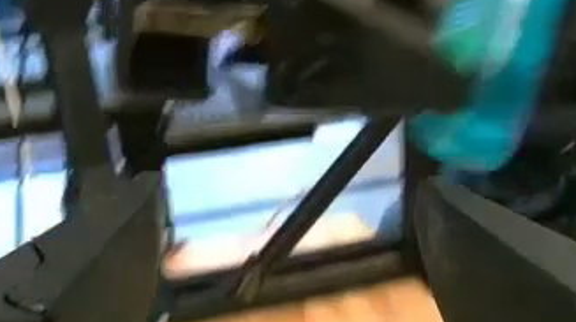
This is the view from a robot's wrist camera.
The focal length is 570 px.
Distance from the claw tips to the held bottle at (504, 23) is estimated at 0.071 m.
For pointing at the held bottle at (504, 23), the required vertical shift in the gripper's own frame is up.
